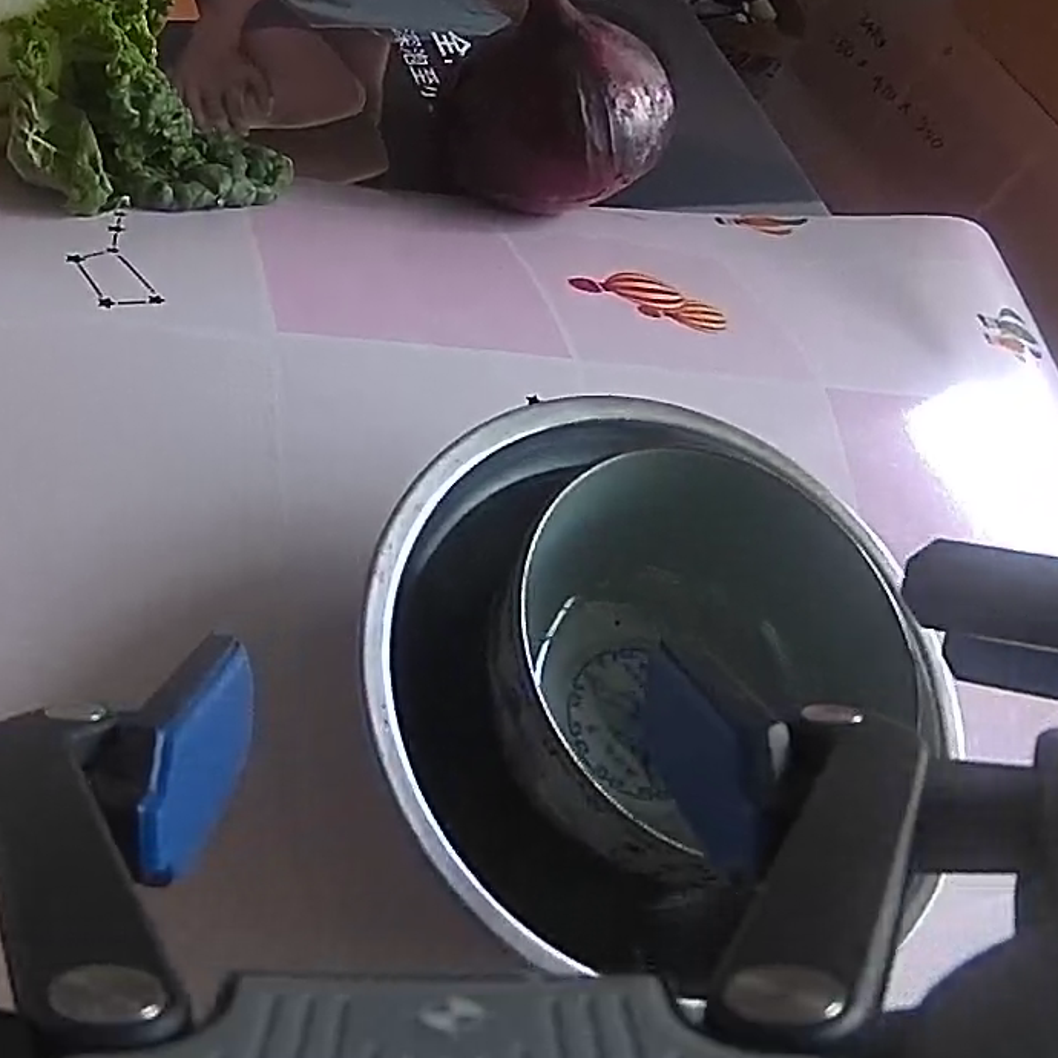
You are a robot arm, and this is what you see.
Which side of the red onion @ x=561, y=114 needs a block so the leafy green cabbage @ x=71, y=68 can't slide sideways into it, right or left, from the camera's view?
left
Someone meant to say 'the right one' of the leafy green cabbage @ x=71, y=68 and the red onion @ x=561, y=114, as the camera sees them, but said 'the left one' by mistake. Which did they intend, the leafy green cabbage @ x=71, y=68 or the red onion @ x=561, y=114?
the red onion
